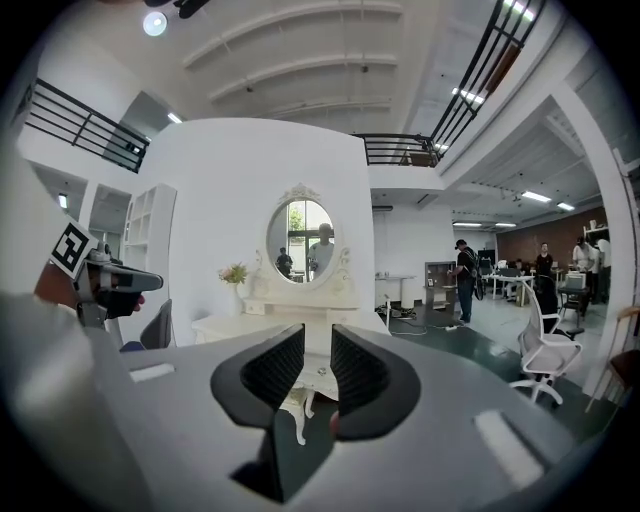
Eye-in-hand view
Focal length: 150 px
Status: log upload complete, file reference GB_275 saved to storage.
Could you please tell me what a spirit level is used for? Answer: A spirit level is used to check whether a surface is perfectly horizontal or vertical.
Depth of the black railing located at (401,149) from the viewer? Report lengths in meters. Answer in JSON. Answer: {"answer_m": 2.88}
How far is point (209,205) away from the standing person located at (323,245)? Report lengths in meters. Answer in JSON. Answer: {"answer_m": 1.23}
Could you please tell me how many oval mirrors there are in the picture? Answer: There is one oval mirror.
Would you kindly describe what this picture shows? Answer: A gripper's black jaws point towards a white vanity table in a large, bright indoor space with an upper level, where several people are standing in the background.
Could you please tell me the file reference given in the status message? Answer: The file reference is GB_275.
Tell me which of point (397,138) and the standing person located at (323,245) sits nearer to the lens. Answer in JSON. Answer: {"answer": "standing person located at (323,245)"}
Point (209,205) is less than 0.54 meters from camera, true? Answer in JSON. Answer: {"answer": false}
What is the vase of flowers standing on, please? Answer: The white vanity table
